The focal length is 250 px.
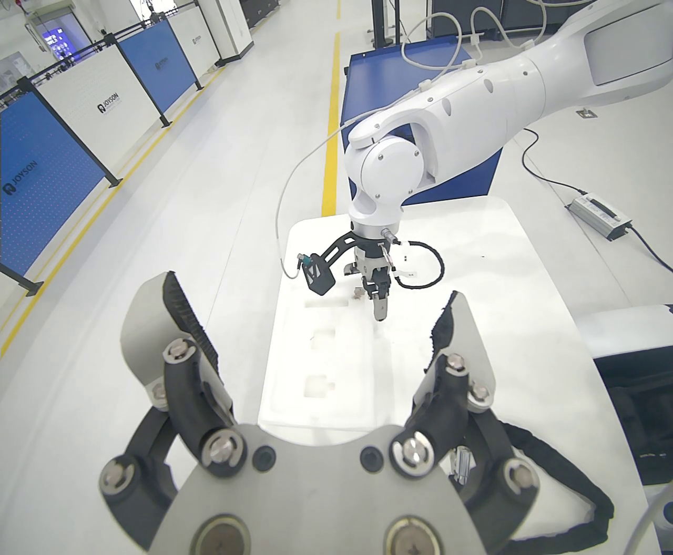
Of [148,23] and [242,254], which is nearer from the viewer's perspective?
[242,254]

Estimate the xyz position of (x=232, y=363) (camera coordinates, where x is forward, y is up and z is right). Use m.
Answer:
(1.206, -0.396, -0.431)

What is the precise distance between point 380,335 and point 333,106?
9.253 ft

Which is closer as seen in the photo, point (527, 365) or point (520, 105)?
point (520, 105)

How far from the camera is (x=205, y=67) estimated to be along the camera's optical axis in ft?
14.539

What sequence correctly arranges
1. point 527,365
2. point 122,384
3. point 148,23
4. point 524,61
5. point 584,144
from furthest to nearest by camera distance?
1. point 148,23
2. point 584,144
3. point 122,384
4. point 527,365
5. point 524,61

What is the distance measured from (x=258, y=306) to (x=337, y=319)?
3.058 feet

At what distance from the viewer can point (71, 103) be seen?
7.290 ft

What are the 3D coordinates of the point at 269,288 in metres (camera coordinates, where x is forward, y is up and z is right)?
(1.423, -0.036, -0.293)

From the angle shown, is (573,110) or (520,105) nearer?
(520,105)

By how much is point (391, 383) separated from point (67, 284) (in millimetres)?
2582

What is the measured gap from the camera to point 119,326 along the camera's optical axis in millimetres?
1495

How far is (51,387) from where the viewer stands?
4.378ft

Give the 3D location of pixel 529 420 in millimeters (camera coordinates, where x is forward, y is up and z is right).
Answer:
(373, -218, 325)

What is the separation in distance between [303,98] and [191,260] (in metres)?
2.429

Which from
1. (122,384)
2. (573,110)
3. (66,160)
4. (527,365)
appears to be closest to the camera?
(527,365)

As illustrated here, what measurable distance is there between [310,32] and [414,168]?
667.9 centimetres

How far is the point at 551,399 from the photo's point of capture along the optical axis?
380 mm

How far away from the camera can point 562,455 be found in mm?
333

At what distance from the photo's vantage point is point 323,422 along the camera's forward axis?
40.5 cm

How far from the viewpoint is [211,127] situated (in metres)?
3.018

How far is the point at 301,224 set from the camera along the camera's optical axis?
759 millimetres

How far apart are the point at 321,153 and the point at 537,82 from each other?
6.829 ft
